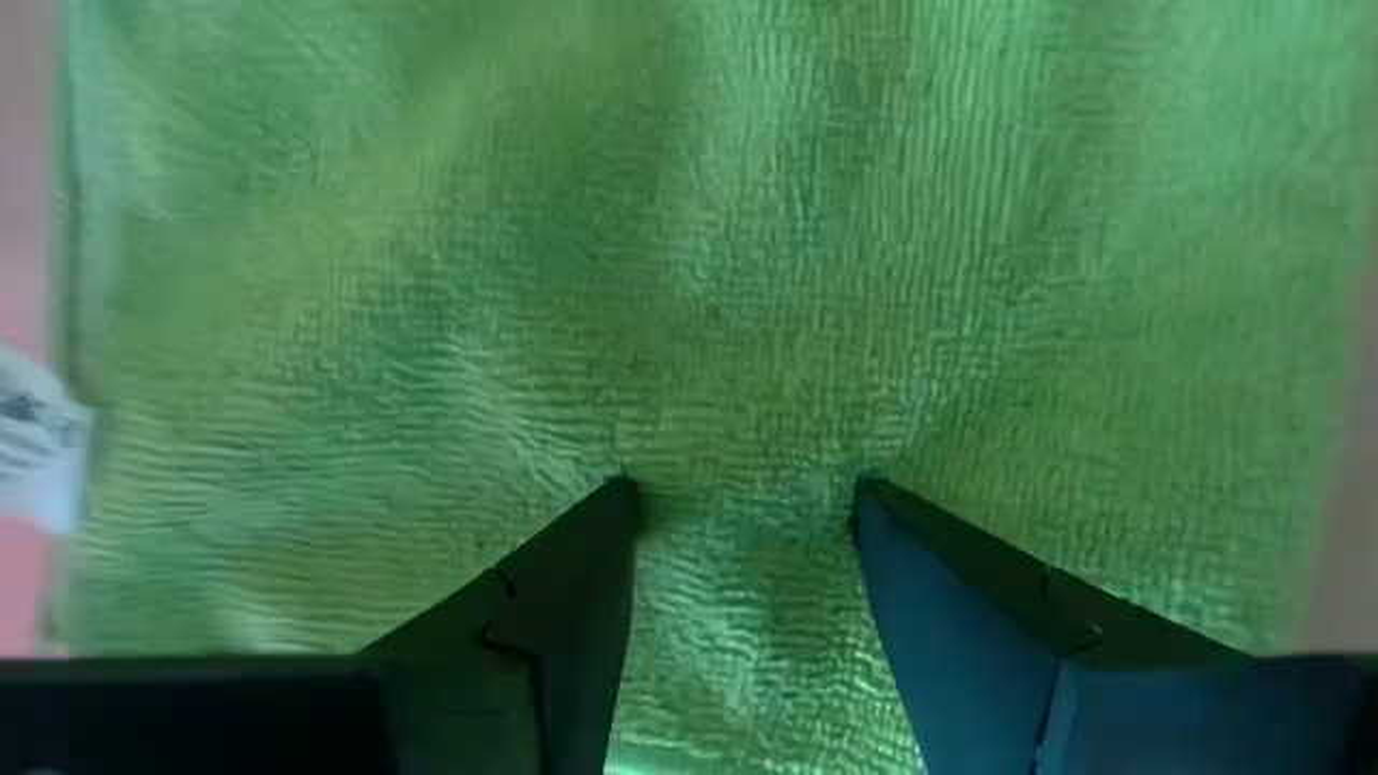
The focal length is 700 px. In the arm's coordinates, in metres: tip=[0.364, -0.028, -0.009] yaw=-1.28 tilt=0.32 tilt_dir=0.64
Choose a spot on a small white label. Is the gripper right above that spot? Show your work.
Small white label: at (46, 420)
Going straight down, the gripper lands at: (758, 514)
Gap right in the picture ≈ -0.128 m
Gap up in the picture ≈ 0.014 m
Picture right, in the arm's axes = (cos(yaw), sin(yaw)) = (cos(-1.28), sin(-1.28)) = (0.287, -0.958)
Picture up, in the arm's axes = (-sin(yaw), cos(yaw)) = (0.958, 0.287)
Move = gap right * picture right + gap up * picture up = -0.128 * (0.287, -0.958) + 0.014 * (0.958, 0.287) = (-0.023, 0.127) m
Goal = tip + move = (0.364, -0.028) + (-0.023, 0.127) = (0.341, 0.099) m
Length of the move = sqrt((-0.023)^2 + 0.127^2) = 0.129 m
Lined up (within 0.02 m)? 0.129 >= 0.02, so no
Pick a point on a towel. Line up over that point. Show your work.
Towel: at (739, 250)
Going straight down, the gripper lands at: (758, 514)
Gap right in the picture ≈ -0.003 m
Gap up in the picture ≈ 0.041 m
Picture right, in the arm's axes = (cos(yaw), sin(yaw)) = (cos(-1.28), sin(-1.28)) = (0.287, -0.958)
Picture up, in the arm's axes = (-sin(yaw), cos(yaw)) = (0.958, 0.287)
Move = gap right * picture right + gap up * picture up = -0.003 * (0.287, -0.958) + 0.041 * (0.958, 0.287) = (0.038, 0.015) m
Goal = tip + move = (0.364, -0.028) + (0.038, 0.015) = (0.402, -0.013) m
Length of the move = sqrt(0.038^2 + 0.015^2) = 0.041 m
Lined up before moving (within 0.02 m)? 0.041 >= 0.02, so no
